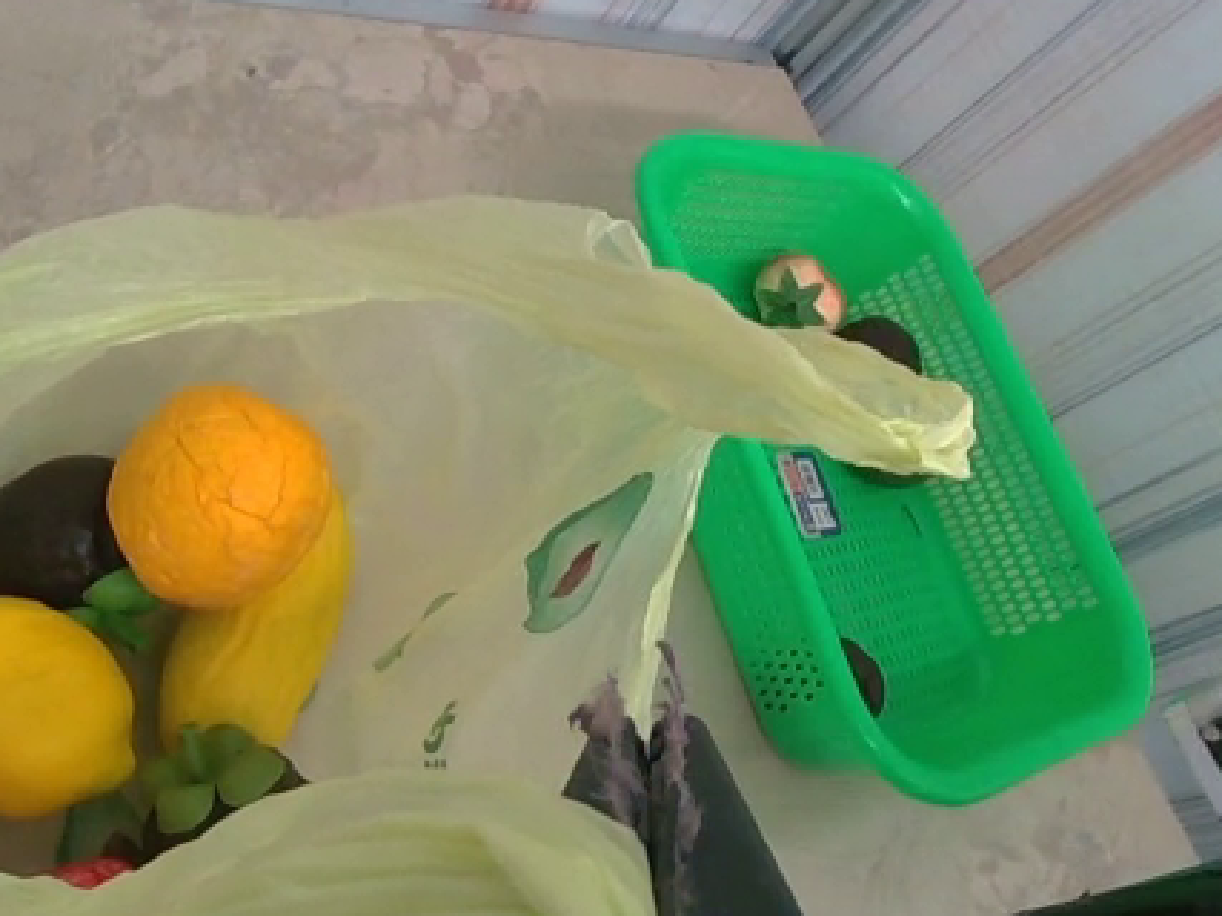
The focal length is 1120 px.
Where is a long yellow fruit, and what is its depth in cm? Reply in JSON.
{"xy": [244, 665], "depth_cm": 38.9}
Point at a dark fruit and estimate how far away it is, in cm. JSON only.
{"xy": [47, 548], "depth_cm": 37.6}
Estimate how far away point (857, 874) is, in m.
0.567
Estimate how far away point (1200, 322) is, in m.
0.757
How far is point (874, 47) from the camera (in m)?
0.918
